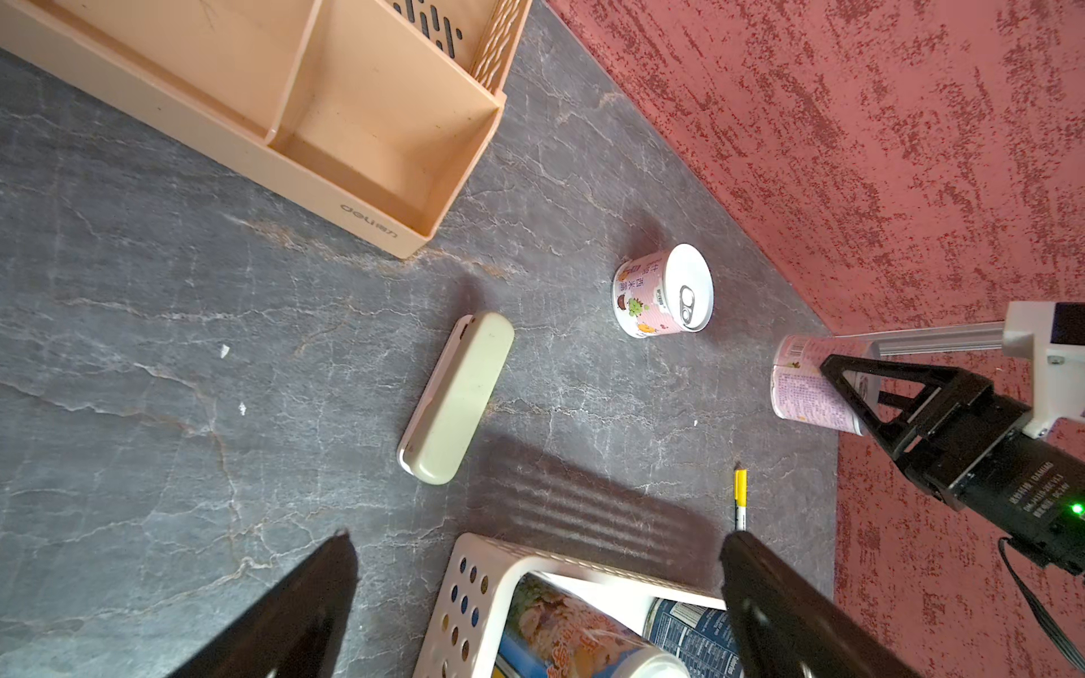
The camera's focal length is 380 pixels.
In this image, which is closer: the pink-labelled can near [661, 290] or the basket near [322, 95]? Tell me briefly.
=> The basket, by the look of it.
Does the pink-labelled can near [661, 290] measure less than 6 cm from side to side? Return a boolean.
=> false
Compute the depth of the white-lidded can near [808, 401] in camera coordinates. Tell me briefly.
=> About 31.5 cm from the camera.
